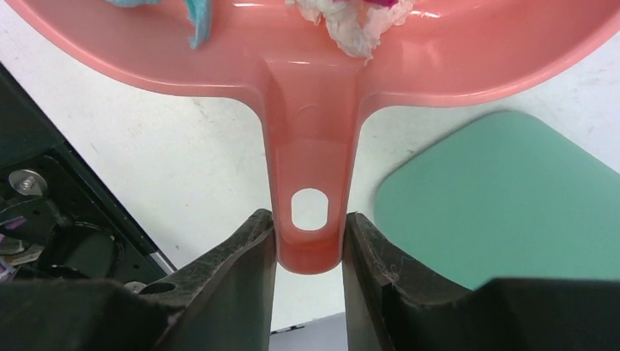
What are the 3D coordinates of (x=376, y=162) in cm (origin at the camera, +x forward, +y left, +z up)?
(35.9, -6.4, 1.2)

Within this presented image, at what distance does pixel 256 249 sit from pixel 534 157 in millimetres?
242

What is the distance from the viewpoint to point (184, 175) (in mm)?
350

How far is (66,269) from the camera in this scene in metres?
0.31

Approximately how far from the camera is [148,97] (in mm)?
303

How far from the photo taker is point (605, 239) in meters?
0.20

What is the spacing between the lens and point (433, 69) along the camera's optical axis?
0.10 meters

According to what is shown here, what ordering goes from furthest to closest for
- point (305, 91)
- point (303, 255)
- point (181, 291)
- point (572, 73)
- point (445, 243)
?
point (572, 73)
point (445, 243)
point (303, 255)
point (305, 91)
point (181, 291)

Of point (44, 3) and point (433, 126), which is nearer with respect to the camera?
point (44, 3)

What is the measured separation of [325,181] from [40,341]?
88mm

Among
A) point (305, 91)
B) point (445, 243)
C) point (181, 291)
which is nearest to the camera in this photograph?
point (181, 291)

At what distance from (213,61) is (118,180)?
0.30 metres

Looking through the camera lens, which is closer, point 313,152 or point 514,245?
point 313,152

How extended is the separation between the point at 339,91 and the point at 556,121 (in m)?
0.34

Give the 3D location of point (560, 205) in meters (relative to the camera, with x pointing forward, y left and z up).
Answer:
(0.226, -0.155, -0.019)

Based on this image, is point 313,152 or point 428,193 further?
point 428,193

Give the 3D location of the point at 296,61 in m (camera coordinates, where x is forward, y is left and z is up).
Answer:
(0.094, 0.003, 0.029)

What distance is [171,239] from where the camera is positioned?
0.40 m

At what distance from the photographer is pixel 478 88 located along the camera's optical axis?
3.53 inches

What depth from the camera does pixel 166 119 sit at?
1.035 feet

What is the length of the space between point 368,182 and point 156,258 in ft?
0.80

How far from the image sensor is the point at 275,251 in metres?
0.14

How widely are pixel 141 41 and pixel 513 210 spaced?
23.5 cm
